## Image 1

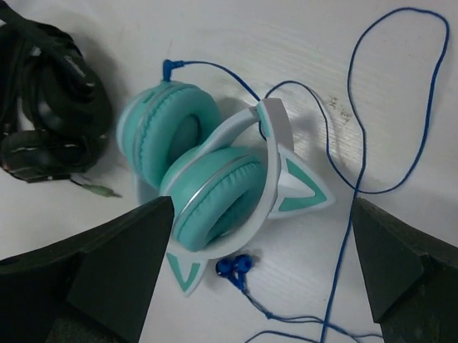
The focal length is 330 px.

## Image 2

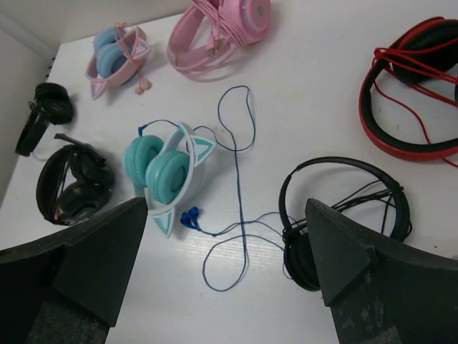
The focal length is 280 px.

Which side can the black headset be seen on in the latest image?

right

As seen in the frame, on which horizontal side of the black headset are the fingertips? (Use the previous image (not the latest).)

right

